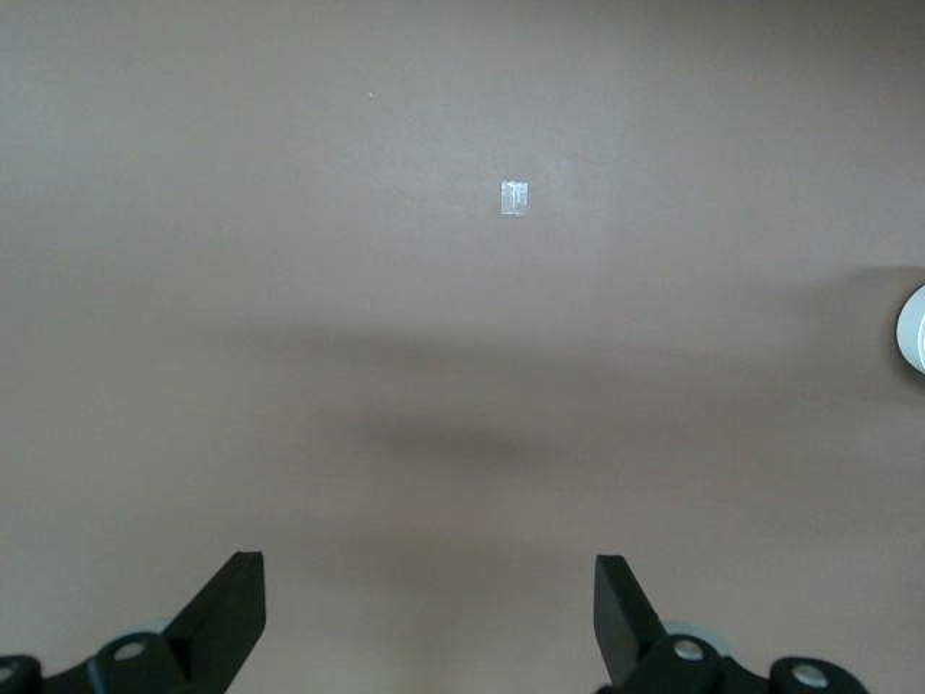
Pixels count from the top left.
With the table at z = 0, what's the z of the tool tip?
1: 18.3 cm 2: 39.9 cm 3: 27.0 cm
2
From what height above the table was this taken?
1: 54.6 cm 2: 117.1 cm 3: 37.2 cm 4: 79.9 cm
1
